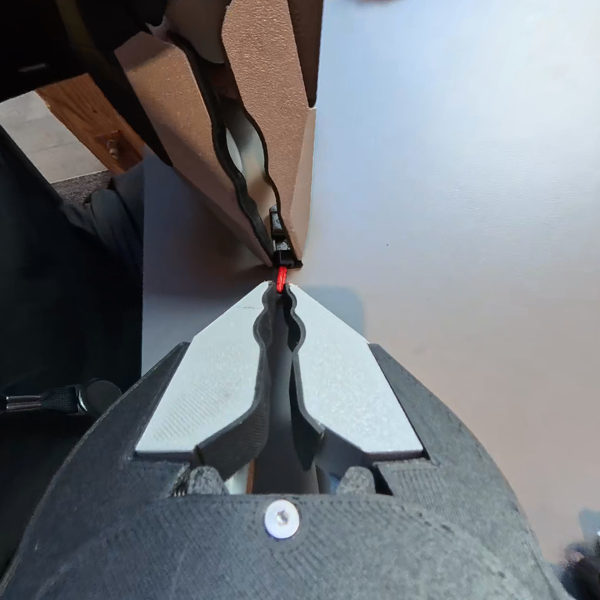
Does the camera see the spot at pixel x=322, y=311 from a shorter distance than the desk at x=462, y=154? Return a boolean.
true
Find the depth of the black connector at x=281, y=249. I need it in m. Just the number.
0.155
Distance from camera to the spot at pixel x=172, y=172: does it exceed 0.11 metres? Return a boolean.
true
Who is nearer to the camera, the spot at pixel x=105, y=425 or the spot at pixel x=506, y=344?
spot at pixel x=105, y=425
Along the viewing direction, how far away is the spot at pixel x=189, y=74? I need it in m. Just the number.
0.112
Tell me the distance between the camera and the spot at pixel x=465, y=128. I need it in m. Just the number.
0.174
